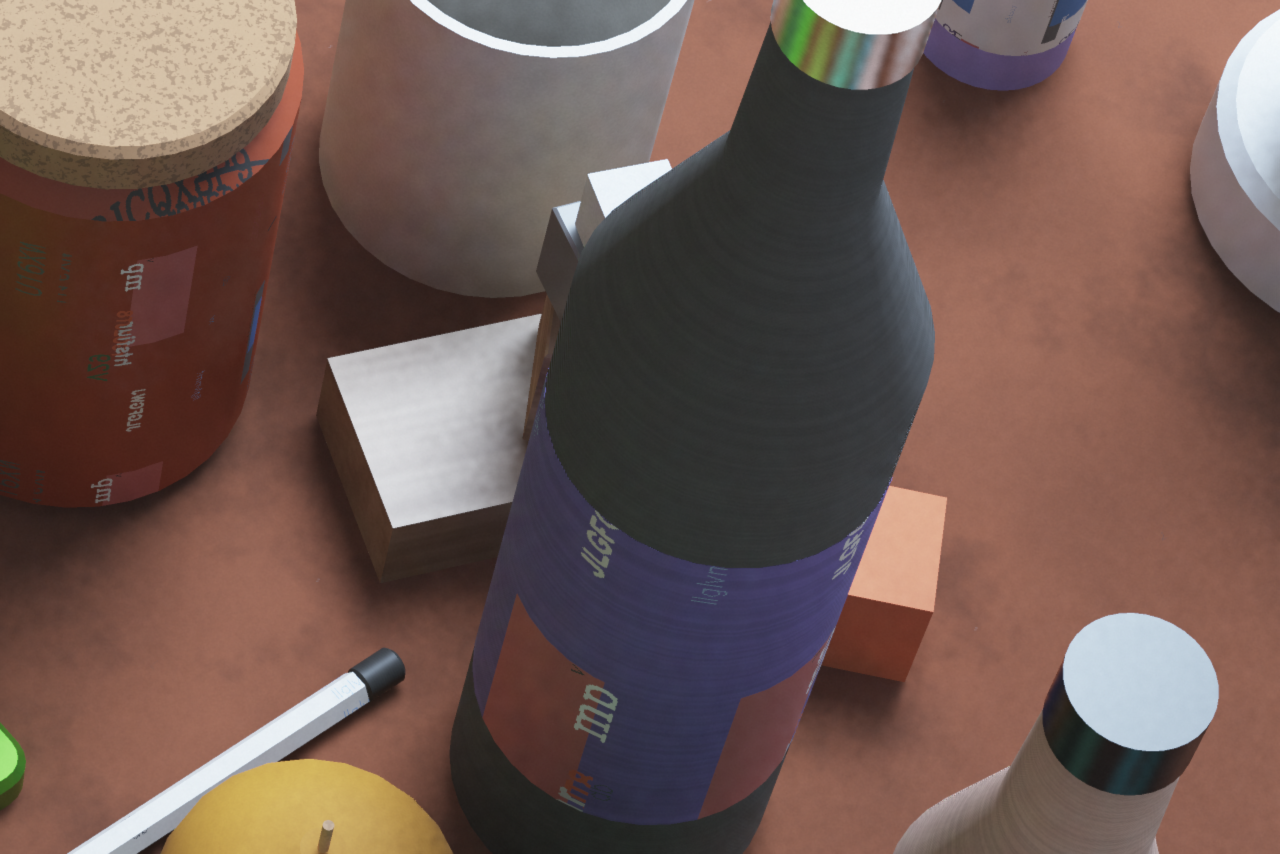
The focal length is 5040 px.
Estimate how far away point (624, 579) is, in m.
1.05
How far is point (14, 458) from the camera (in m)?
1.18
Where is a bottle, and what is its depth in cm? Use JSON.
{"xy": [705, 465], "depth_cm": 101.3}
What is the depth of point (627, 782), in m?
1.12
